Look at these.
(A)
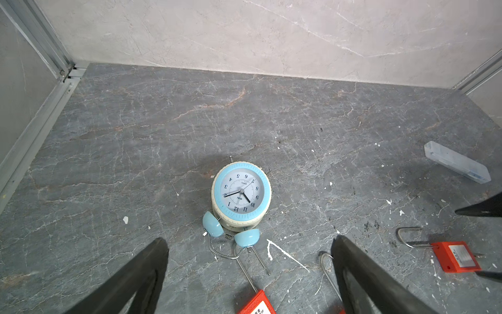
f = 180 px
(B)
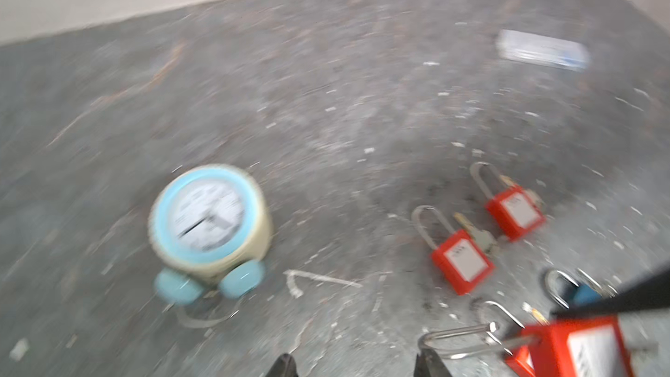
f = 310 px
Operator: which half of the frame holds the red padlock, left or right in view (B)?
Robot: right
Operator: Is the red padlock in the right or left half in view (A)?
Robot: right
